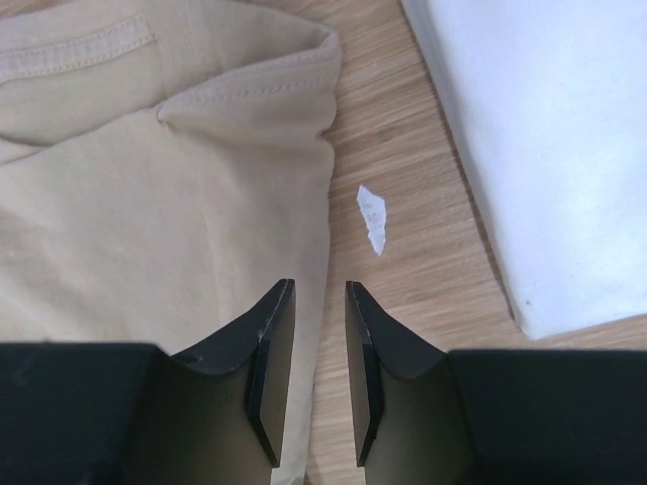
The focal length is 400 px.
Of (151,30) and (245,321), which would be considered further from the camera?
(151,30)

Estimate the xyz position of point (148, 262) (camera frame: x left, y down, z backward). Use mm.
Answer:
(80, 9, -179)

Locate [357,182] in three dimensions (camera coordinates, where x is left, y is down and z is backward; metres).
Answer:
(-0.013, -0.024, -0.157)

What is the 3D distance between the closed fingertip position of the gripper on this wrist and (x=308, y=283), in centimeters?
1.4

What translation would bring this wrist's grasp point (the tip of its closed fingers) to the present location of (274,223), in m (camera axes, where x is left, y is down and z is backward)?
(0.017, -0.025, -0.004)

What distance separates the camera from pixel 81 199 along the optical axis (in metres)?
0.175

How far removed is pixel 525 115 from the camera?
131 millimetres

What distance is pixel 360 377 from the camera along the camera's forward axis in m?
0.087

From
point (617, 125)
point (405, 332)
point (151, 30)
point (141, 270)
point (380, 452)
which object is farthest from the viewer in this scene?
point (141, 270)

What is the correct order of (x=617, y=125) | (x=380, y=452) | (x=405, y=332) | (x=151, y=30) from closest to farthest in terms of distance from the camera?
(x=380, y=452)
(x=405, y=332)
(x=617, y=125)
(x=151, y=30)

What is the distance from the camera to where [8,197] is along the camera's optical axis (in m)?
0.180

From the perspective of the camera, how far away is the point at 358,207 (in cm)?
16.0

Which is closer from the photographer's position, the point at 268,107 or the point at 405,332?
the point at 405,332

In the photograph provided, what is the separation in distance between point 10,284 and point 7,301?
0.011 metres

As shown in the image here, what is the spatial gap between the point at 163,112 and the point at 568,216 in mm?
145

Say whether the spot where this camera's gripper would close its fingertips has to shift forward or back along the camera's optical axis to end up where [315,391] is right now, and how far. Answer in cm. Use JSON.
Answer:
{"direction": "forward", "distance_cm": 3.9}

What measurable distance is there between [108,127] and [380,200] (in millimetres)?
116

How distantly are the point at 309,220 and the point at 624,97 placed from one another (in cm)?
11.3

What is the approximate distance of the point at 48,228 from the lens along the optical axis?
7.17 inches

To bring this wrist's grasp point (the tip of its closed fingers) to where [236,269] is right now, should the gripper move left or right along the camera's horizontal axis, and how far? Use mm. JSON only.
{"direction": "left", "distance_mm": 33}

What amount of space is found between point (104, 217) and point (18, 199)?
4.3 centimetres

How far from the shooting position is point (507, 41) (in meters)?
0.126

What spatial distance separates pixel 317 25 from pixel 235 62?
34 millimetres

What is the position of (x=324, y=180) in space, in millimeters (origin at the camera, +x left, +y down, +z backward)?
(0, -23, -151)

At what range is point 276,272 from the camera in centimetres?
16.0

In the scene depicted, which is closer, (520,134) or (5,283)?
(520,134)

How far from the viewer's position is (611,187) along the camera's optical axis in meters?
0.134
